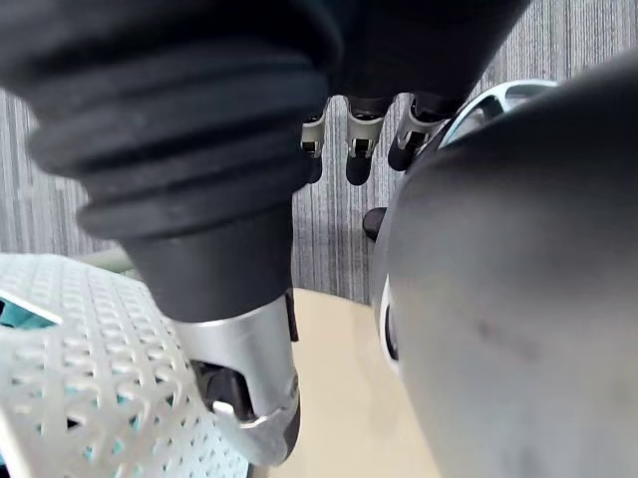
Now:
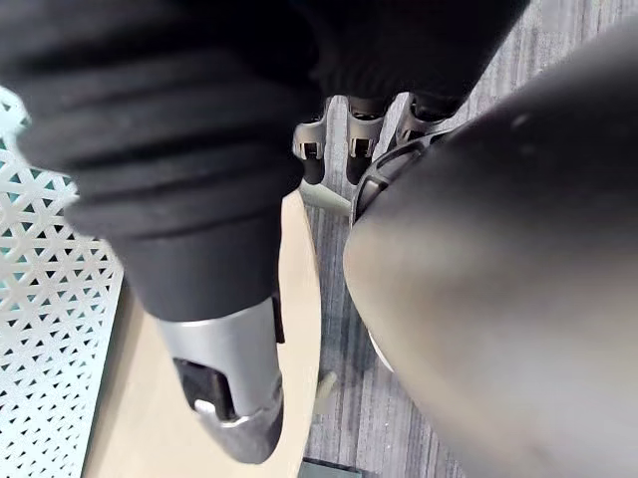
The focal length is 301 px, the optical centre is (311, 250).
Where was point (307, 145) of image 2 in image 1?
on the gripper
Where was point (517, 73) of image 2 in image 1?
hidden
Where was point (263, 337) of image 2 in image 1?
on the gripper
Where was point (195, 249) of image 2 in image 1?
on the gripper
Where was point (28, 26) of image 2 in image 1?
on the gripper
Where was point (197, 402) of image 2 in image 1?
on the gripper
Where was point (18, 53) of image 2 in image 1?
on the gripper
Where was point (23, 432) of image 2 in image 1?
out of view
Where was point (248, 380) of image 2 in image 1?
on the gripper
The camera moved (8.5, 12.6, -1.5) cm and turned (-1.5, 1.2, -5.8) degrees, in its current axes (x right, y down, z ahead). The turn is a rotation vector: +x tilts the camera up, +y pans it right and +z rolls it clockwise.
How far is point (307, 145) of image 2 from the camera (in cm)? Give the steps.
Match in image 1: it moves with the camera, so can't triangulate
Depth ≈ 14.7 cm
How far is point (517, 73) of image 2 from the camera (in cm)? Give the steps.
Match in image 1: hidden, so can't triangulate
Depth ≈ 54.1 cm
